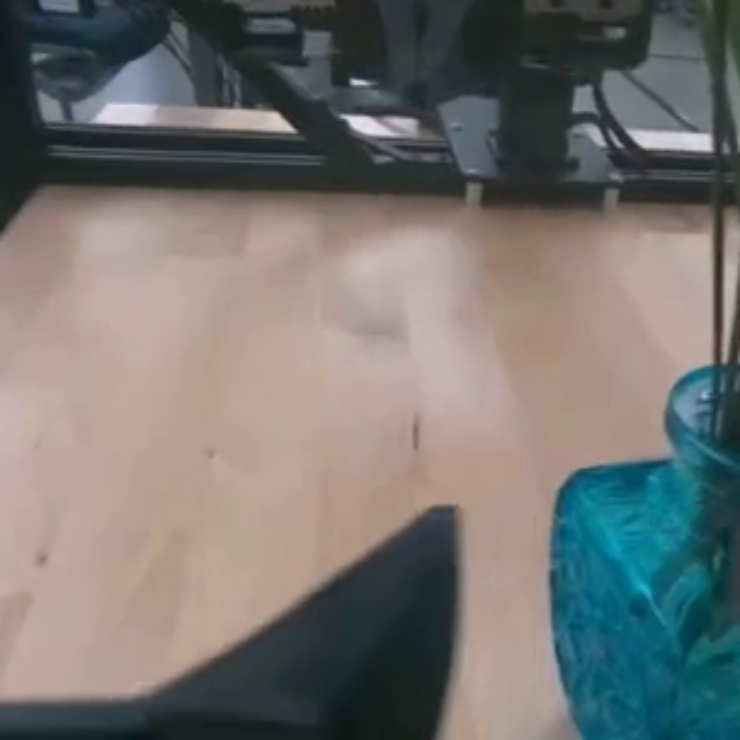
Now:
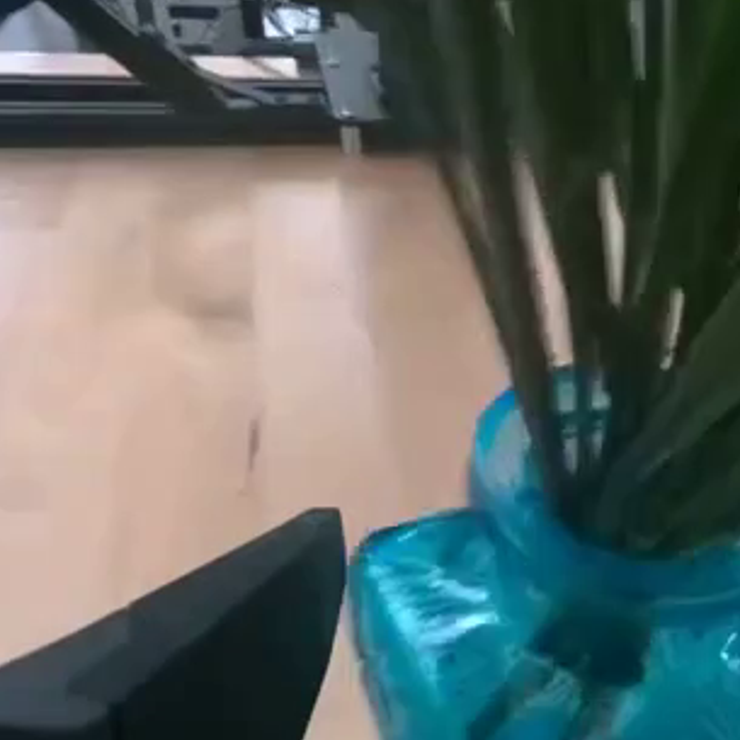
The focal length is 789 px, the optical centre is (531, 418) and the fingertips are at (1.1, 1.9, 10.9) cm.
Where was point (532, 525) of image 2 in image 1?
[707, 452]
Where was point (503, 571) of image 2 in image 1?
[670, 488]
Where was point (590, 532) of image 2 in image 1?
out of view
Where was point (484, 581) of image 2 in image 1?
[656, 495]
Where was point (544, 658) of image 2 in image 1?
[707, 541]
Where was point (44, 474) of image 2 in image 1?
[261, 446]
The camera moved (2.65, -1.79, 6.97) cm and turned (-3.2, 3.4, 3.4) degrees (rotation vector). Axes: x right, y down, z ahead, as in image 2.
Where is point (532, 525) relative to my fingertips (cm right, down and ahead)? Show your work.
In image 1: (707, 452)
Lens distortion: small
Corrected for the turn = (707, 452) rotated by (3.2, -3.4, -3.4) degrees = (659, 399)
Disparity in x = 659 - 532 = 127 px
Pixels from centre = 659 - 531 = 128 px
Depth = (focal length * move right - pixels from centre * move ahead) / disparity = (789 * 2.65 - 128 * 6.97) / 127 = (2090.85 - 892.16) / 127 = 1198.69 / 127 = 9.4 cm
Right of the camera = (x - centre x) * depth / focal length = (532 - 531) * 9.4 / 789 = 0.0 cm
Down from the camera = (y - centre y) * depth / focal length = (525 - 418) * 9.4 / 789 = 1.3 cm
From the fingertips = (right, down, depth) - fingertips = (0.0, 1.3, 9.4) - (1.1, 1.9, 10.9) = (-1.1, -0.6, -1.5) cm
Between the fingers? maybe
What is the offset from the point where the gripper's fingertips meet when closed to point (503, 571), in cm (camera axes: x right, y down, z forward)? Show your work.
In image 1: (670, 488)
Lens distortion: small
Corrected for the turn = (670, 488) rotated by (3.2, -3.4, -3.4) degrees = (624, 436)
Disparity in y = 436 - 571 = -135 px
Pixels from centre = 436 - 418 = 18 px
Depth = (focal length * move down - pixels from centre * move ahead) / disparity = (789 * (-1.79) - 18 * 6.97) / (-135) = (-1412.31 - 125.46) / (-135) = -1537.77 / (-135) = 11.4 cm
Right of the camera = (x - centre x) * depth / focal length = (503 - 531) * 11.4 / 789 = -0.4 cm
Down from the camera = (y - centre y) * depth / focal length = (571 - 418) * 11.4 / 789 = 2.2 cm
From the fingertips = (right, down, depth) - fingertips = (-0.4, 2.2, 11.4) - (1.1, 1.9, 10.9) = (-1.5, 0.3, 0.5) cm
Between the fingers? yes
